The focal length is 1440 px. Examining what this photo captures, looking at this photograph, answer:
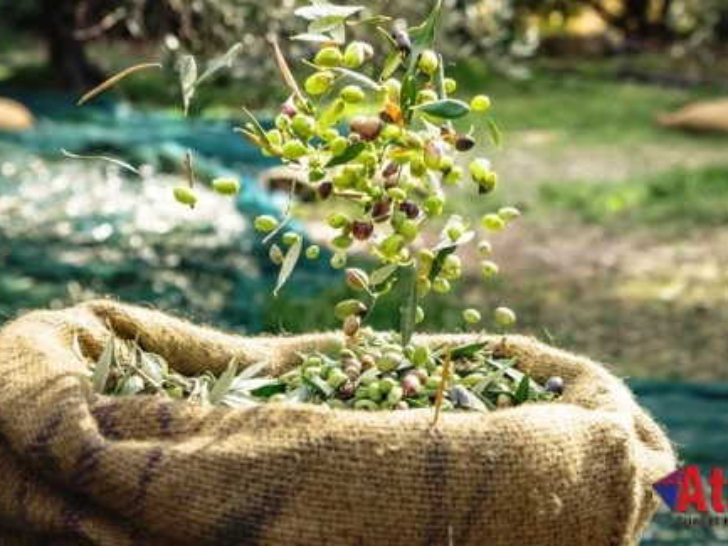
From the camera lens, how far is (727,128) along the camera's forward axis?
44.2 ft

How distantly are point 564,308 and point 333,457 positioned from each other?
5488mm

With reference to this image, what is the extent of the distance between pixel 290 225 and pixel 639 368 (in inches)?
101

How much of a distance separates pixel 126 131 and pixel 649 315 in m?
4.70

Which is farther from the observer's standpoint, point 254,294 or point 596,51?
point 596,51

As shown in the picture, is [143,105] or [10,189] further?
[143,105]

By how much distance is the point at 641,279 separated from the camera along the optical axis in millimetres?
7926

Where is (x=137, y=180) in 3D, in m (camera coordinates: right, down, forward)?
(-1.42, -0.58, 9.06)

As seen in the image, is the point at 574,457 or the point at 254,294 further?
the point at 254,294

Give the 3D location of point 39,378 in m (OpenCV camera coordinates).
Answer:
(-0.46, 0.15, 2.03)

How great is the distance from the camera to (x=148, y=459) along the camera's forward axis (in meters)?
1.90

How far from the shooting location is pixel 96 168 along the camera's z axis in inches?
368

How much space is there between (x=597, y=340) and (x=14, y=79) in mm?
9893

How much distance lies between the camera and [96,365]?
7.07 feet

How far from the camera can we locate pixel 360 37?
567 cm

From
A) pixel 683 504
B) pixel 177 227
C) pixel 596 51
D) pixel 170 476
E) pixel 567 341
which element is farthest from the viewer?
pixel 596 51

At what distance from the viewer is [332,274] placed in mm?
7288

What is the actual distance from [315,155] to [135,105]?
11.8 meters

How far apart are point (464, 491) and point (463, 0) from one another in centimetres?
503

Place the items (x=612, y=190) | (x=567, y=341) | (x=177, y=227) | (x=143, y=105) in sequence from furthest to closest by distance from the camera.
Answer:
(x=143, y=105), (x=612, y=190), (x=177, y=227), (x=567, y=341)

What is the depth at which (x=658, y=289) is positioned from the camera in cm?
771

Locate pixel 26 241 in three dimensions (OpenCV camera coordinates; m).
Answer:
(-1.80, -0.17, 7.72)

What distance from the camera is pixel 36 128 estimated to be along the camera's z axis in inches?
437
